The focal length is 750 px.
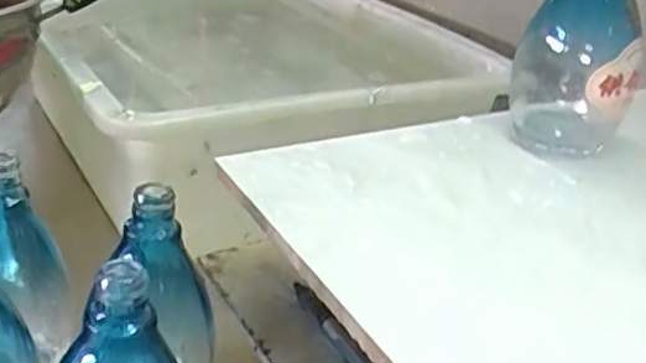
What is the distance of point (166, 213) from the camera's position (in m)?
0.388

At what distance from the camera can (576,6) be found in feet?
1.599

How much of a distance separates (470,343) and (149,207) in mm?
172

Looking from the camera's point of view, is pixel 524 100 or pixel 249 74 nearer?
pixel 524 100

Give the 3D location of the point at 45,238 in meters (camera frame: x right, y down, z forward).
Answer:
(-0.165, 0.034, 0.434)

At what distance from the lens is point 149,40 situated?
39.11 inches

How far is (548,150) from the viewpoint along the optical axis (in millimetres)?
531

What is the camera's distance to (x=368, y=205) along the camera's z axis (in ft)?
1.395

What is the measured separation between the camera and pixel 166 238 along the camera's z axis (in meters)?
0.395

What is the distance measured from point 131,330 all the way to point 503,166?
0.904 ft

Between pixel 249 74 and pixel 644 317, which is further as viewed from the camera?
pixel 249 74

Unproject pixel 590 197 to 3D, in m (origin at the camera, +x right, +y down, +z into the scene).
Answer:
(0.159, 0.009, 0.461)

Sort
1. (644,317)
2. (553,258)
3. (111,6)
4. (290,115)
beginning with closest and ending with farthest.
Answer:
1. (644,317)
2. (553,258)
3. (290,115)
4. (111,6)

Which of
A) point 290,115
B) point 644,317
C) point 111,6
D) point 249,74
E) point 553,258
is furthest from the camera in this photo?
point 111,6

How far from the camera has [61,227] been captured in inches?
28.06

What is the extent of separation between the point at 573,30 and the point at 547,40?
1.7 centimetres

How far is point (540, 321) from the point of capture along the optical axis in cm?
36.3

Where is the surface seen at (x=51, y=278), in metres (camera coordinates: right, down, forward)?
(-0.172, 0.061, 0.463)

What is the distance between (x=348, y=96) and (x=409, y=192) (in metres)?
0.142

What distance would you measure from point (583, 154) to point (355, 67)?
316 millimetres

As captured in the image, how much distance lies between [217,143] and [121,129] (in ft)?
0.244

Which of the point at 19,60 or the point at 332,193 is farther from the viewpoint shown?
the point at 19,60

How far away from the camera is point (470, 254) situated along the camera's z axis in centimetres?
40.3
